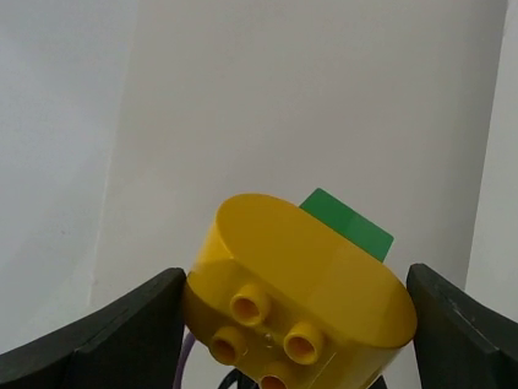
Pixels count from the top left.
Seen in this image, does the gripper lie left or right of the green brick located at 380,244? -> Left.
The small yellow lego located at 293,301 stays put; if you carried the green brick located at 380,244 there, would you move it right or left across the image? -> Left.
